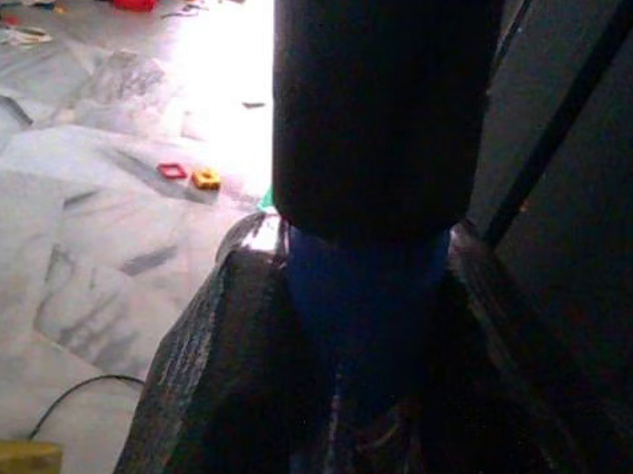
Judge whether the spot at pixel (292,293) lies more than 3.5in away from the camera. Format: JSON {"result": false}
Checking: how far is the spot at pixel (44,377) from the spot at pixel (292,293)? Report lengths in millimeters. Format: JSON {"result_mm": 1018}
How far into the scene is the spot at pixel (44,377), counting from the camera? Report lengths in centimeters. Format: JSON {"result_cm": 94}
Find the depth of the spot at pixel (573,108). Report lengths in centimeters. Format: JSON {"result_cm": 39}
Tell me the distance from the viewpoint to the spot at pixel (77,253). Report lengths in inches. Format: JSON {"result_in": 46}
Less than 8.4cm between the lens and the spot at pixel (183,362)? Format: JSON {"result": true}
